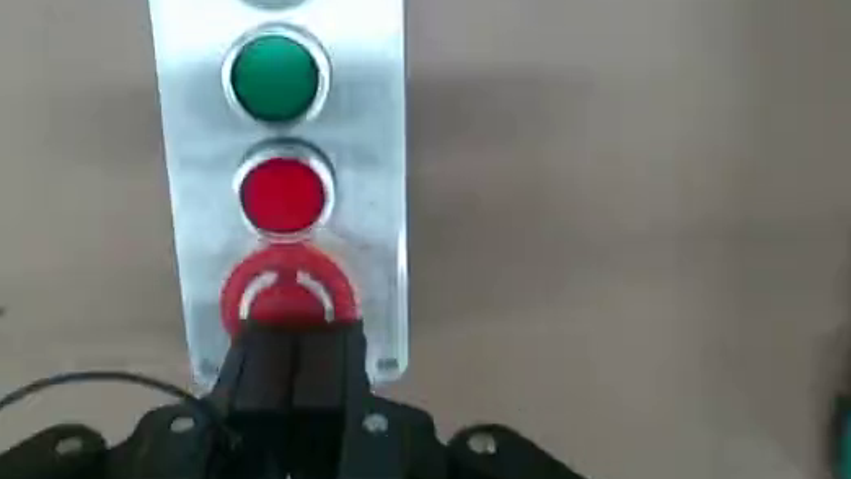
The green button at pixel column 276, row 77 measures 2.4 cm across.
